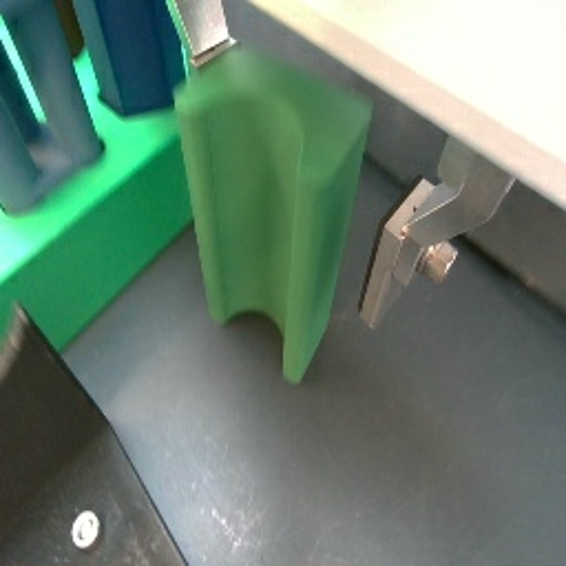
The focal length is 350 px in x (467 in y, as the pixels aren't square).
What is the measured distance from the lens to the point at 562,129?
0.06 m

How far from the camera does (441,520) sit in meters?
0.15

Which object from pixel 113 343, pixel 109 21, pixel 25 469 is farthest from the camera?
pixel 113 343

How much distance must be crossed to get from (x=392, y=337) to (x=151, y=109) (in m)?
0.17

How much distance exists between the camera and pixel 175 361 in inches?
7.11

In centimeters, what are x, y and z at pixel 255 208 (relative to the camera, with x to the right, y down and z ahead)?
(-0.9, -2.4, 14.6)

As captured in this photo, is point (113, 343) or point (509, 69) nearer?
point (509, 69)

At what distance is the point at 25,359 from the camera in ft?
0.36

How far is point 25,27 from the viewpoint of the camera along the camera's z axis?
0.13 m

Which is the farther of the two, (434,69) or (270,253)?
(270,253)

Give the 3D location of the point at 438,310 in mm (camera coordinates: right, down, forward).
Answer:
(94, 12, 199)

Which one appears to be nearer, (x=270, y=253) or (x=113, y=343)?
(x=270, y=253)

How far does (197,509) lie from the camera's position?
0.15m

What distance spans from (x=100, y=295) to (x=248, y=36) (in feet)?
0.71

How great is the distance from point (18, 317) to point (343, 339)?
0.14m

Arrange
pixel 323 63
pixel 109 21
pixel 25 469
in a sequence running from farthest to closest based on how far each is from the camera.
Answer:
pixel 323 63 → pixel 109 21 → pixel 25 469

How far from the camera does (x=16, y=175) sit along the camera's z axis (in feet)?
0.49

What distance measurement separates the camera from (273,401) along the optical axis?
0.17m

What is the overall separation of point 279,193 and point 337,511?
105 mm

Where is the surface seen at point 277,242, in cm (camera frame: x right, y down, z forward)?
(0.0, -1.4, 15.3)

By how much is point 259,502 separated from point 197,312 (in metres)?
0.08

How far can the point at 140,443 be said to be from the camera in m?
0.16

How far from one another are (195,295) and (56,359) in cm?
8.7
